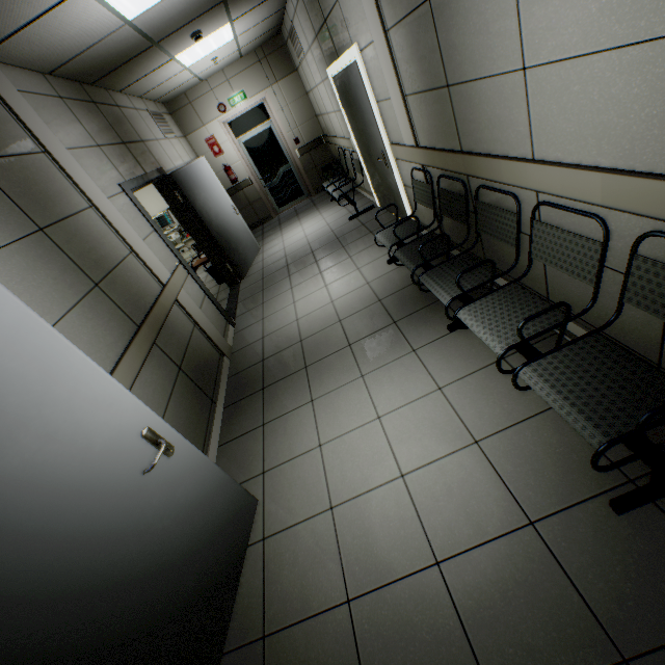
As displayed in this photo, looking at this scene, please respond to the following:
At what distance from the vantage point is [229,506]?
2.11 metres

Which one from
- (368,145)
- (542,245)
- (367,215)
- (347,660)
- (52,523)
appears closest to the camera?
(52,523)

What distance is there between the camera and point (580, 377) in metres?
1.57

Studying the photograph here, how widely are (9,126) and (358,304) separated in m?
3.32

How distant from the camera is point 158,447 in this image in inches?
69.6

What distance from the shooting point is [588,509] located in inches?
61.6

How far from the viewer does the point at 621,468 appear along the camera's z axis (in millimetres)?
1628

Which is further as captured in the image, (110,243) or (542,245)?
(110,243)

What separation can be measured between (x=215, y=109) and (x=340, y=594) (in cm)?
938

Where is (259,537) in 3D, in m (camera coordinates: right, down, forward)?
(-0.48, 1.36, 2.20)

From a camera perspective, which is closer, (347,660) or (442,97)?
(347,660)

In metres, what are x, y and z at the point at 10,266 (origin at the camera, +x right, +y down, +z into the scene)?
(-1.93, -0.40, 1.99)

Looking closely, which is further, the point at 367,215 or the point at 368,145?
the point at 367,215

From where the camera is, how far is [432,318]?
3.09 metres

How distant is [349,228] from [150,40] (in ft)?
11.7

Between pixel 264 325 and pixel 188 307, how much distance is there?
1023 mm

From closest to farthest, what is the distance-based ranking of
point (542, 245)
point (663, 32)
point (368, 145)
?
point (663, 32), point (542, 245), point (368, 145)

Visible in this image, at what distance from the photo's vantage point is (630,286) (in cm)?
156

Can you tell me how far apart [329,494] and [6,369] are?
181 centimetres

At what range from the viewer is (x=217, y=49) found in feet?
19.0

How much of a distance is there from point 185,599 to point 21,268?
2131 millimetres

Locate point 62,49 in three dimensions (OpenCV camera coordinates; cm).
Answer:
(-251, -264, 310)

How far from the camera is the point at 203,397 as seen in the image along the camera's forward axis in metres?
3.26
